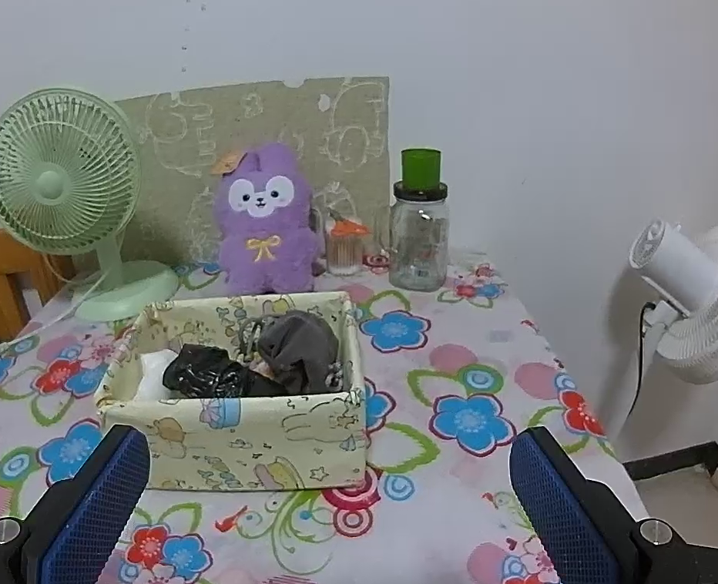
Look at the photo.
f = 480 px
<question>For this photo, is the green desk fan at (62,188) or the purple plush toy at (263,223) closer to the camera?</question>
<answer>green desk fan</answer>
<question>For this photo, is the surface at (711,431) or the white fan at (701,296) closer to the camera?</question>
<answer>white fan at (701,296)</answer>
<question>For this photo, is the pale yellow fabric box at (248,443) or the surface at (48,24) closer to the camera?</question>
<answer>pale yellow fabric box at (248,443)</answer>
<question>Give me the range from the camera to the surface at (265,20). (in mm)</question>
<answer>598</answer>
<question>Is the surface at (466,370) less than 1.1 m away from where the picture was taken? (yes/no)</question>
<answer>Yes</answer>
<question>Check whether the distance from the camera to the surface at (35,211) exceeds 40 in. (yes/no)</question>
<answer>No</answer>
